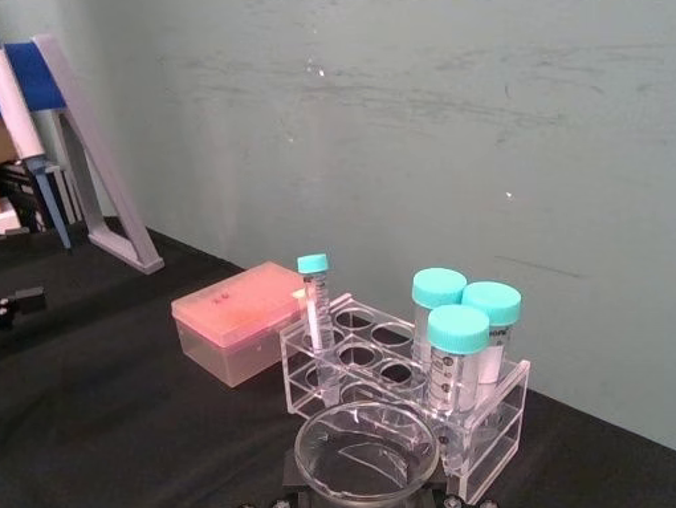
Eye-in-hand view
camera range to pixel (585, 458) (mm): 352
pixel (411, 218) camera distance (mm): 796
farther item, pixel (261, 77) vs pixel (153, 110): pixel (153, 110)
